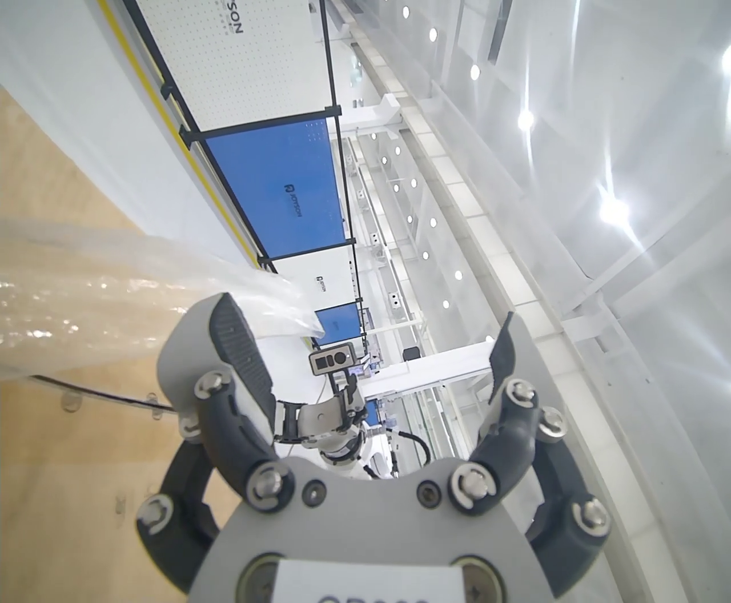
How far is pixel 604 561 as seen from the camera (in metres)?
4.464

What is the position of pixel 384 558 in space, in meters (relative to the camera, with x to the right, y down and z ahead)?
(0.002, 0.049, 0.049)

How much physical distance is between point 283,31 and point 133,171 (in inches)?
48.72

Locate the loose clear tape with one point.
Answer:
(115, 286)

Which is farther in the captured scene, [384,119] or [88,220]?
[384,119]

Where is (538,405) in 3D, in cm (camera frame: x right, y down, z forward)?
(4.8, 3.0, 7.8)

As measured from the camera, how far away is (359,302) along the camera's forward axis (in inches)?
169.34

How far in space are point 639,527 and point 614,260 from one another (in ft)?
14.611

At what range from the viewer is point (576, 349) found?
506.9 cm

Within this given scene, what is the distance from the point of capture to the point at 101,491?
0.366 ft

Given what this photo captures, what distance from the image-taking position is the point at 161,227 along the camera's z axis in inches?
58.21

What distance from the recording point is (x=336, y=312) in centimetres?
434.1

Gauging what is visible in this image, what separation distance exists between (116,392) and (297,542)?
142mm

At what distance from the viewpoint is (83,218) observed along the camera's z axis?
0.140 m

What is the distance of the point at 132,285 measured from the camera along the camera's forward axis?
165 mm

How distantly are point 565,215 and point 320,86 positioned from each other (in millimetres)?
4804

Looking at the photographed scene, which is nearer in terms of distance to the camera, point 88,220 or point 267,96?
point 88,220

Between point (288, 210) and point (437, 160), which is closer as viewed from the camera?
point (288, 210)
